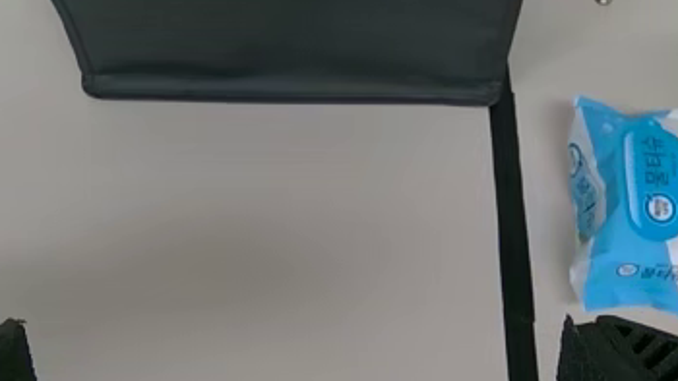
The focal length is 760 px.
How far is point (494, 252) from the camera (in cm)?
49.4
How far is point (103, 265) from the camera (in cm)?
48.7
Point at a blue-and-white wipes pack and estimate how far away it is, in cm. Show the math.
Location: (649, 242)
Edges: (646, 114), (649, 305)
Size in pixels = √((649 − 646)² + (305 − 114)²) = 191 px
Actual size ≈ 12.1 cm
Distance = focal length × actual size / size in pixels = 760 × 12.1 / 191 = 48.1 cm
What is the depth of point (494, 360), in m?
0.463
